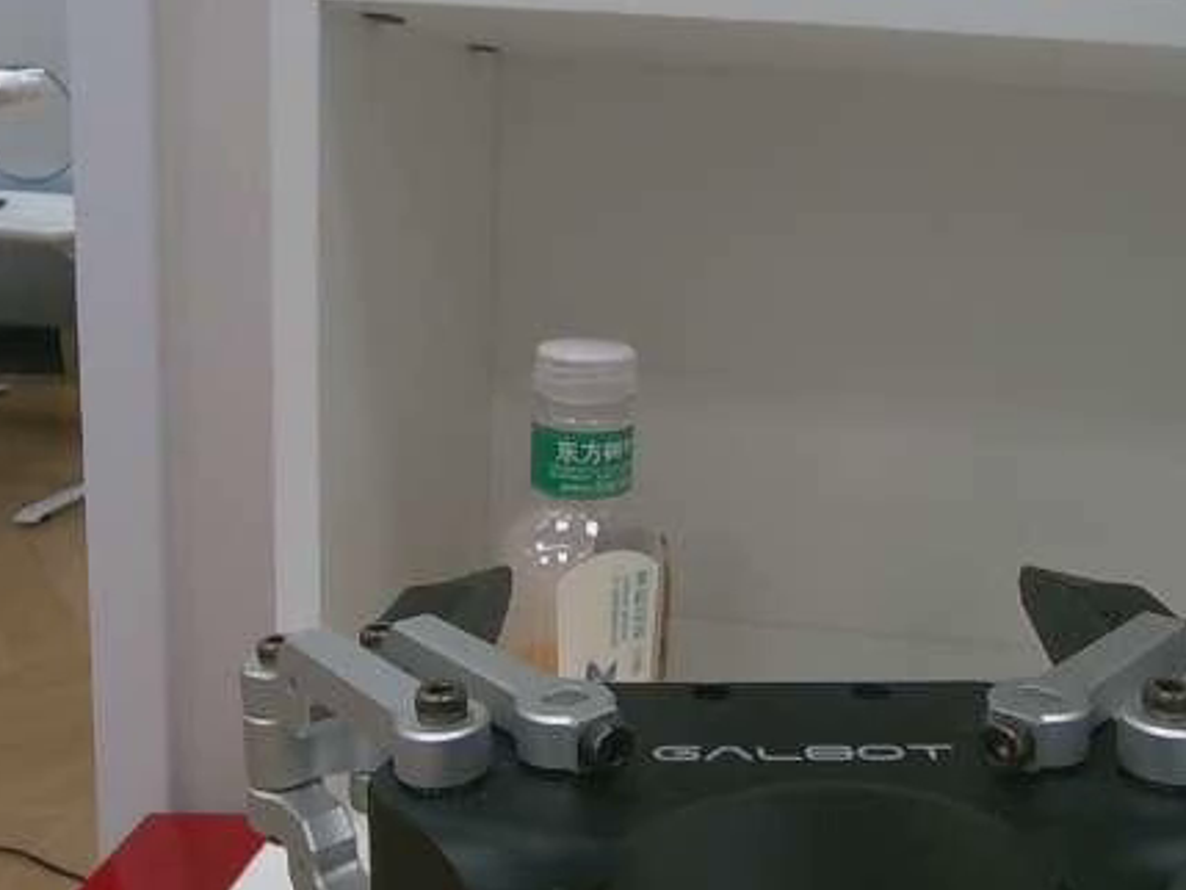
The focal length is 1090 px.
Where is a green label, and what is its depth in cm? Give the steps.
Pixel: (576, 462)
Opposite edges: (532, 462), (631, 462)
Size in pixels = 631 − 532 = 99 px
True size ≈ 3.9 cm
Distance from the camera = focal length × true size ÷ size in pixels = 1090 × 3.9 ÷ 99 = 42.9 cm
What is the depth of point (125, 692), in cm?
69.6
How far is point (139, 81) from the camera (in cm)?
63.2
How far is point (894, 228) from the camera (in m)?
0.611
